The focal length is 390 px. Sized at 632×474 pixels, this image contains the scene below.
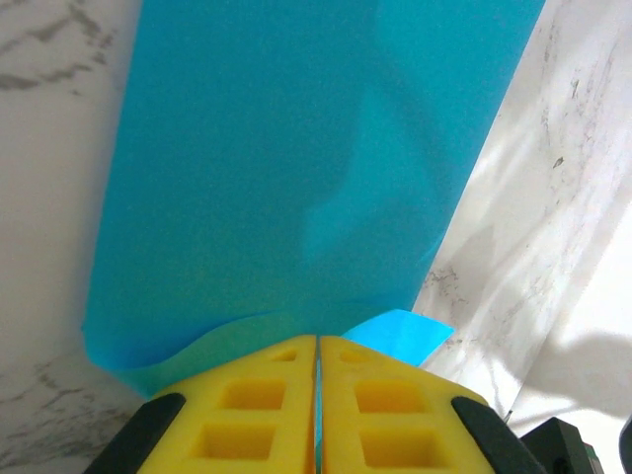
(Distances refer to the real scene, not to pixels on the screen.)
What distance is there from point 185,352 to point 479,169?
0.11m

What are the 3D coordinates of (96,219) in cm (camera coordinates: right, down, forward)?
(-2.7, -0.2, 4.7)

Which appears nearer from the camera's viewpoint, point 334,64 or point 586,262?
point 334,64

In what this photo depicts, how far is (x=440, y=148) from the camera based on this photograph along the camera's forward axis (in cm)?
10.0

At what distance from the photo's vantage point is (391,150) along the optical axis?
0.09 meters

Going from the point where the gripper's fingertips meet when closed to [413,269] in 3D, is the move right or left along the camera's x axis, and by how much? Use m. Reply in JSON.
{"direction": "right", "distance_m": 0.029}

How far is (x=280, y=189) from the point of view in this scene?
0.215ft

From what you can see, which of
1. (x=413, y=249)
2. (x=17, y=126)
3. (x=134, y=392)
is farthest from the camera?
(x=413, y=249)

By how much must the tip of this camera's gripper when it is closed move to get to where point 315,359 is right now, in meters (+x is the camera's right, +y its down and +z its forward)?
(-0.001, -0.005, -0.017)

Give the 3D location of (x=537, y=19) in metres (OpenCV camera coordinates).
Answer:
(0.066, -0.064, 0.113)

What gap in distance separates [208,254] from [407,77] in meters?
0.05

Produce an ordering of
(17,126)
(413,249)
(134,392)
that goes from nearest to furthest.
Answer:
(17,126) < (134,392) < (413,249)

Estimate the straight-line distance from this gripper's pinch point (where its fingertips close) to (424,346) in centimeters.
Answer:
4.1

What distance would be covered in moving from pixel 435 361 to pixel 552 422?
56mm

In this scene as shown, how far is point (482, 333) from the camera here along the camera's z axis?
9.07 inches

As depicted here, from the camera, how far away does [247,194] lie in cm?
6.1

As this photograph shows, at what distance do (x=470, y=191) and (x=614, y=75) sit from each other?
168 millimetres

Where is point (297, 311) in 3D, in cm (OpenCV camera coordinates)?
(-0.4, 1.6, 8.3)

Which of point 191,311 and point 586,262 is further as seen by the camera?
point 586,262

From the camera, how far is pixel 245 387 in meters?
0.07

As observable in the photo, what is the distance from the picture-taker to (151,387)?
0.06 meters

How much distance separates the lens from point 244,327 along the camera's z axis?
7.3 cm

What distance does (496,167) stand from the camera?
0.452 ft

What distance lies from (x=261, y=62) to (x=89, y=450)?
64 mm

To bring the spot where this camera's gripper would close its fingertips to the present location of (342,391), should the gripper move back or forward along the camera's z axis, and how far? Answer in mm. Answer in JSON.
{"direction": "back", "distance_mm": 30}

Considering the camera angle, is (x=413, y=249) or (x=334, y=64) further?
(x=413, y=249)

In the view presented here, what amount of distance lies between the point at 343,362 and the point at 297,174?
0.04m
